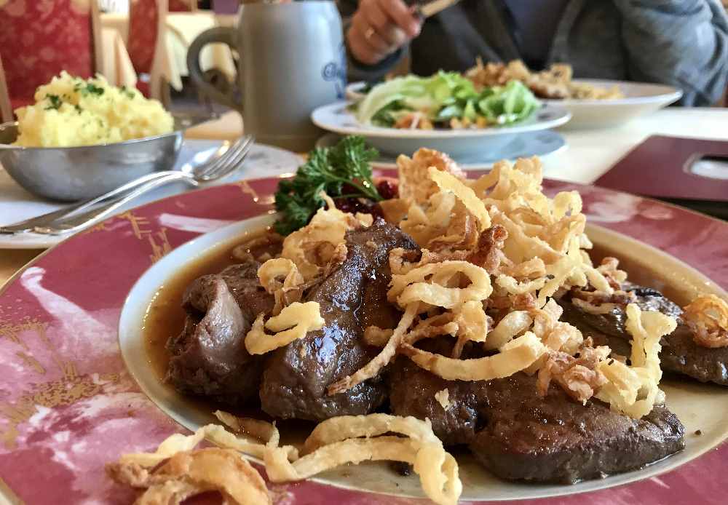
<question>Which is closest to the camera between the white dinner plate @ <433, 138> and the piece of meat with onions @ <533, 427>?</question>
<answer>the piece of meat with onions</answer>
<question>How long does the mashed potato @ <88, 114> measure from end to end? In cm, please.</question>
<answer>9.7 centimetres</answer>
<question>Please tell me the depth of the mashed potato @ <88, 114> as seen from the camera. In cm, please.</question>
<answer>52.9 centimetres</answer>
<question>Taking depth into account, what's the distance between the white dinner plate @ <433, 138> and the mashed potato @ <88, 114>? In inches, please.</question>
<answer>9.3 inches</answer>
